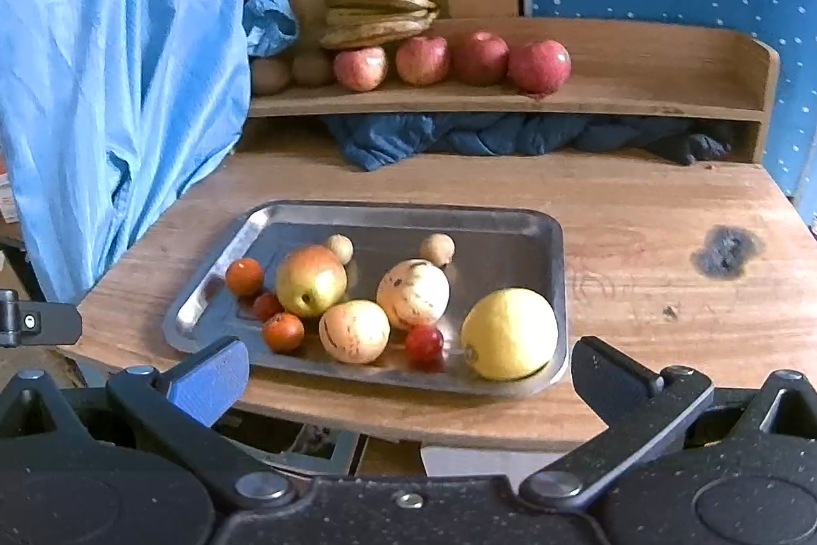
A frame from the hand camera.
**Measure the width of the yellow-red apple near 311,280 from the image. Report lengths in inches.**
~2.1in

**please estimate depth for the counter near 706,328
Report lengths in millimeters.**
~317mm

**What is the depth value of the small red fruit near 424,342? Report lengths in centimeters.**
~32.6cm

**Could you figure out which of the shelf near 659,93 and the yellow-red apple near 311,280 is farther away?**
the shelf

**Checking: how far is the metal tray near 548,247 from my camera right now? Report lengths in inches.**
~16.1in

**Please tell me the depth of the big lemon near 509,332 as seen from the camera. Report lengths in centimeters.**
~28.3cm

